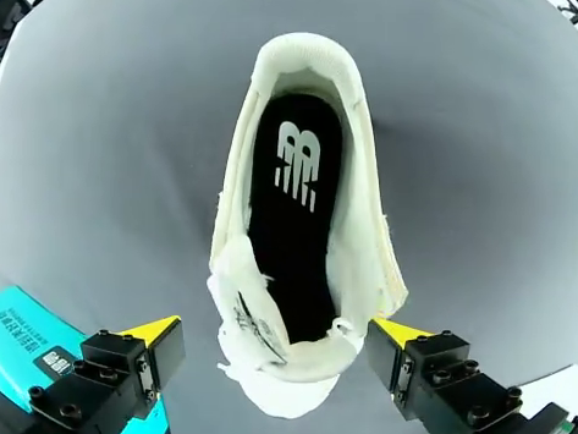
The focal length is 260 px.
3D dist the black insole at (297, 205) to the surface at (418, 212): 110 millimetres
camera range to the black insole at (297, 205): 175 millimetres
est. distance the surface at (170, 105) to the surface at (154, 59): 67 millimetres
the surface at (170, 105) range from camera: 213 millimetres
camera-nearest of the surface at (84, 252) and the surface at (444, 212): the surface at (444, 212)
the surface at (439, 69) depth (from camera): 185 millimetres
